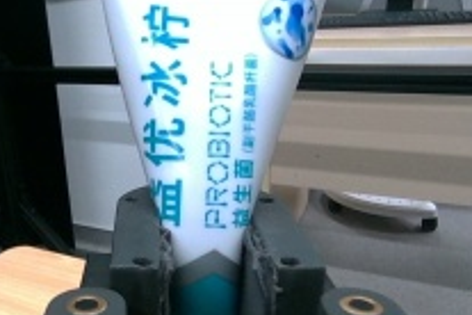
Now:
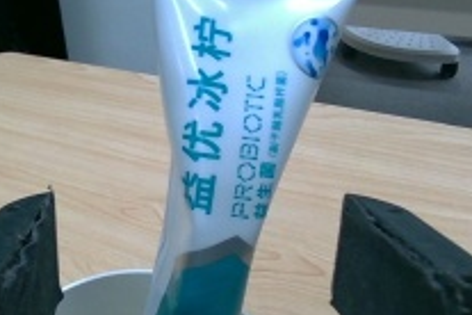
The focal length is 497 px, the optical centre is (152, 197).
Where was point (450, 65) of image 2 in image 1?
[429, 219]
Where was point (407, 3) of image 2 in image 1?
[380, 173]
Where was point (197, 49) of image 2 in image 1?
moved
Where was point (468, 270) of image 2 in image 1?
on the gripper
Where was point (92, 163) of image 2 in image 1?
out of view
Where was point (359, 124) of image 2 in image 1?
out of view
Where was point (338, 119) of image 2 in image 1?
out of view
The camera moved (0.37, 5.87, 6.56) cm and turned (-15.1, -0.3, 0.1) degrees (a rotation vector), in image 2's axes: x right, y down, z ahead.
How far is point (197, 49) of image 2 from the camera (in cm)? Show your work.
In image 1: it moved, so can't triangulate
Estimated depth ≈ 8.0 cm
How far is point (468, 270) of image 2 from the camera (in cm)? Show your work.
In image 1: it moves with the camera, so can't triangulate
Estimated depth ≈ 7.0 cm
